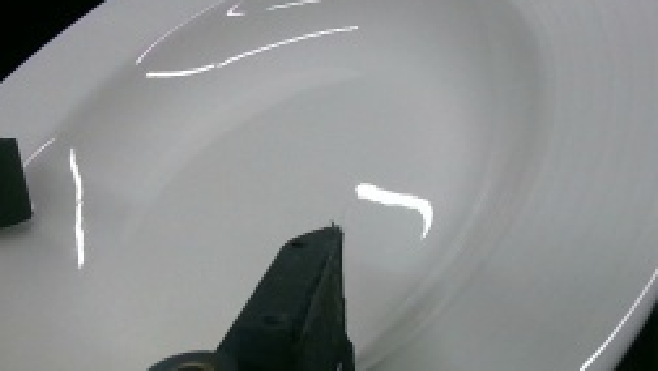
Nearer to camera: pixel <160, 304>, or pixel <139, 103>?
pixel <160, 304>
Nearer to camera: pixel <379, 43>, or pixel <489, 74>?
pixel <489, 74>
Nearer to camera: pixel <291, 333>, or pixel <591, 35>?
pixel <291, 333>
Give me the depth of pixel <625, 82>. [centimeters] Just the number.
8.8
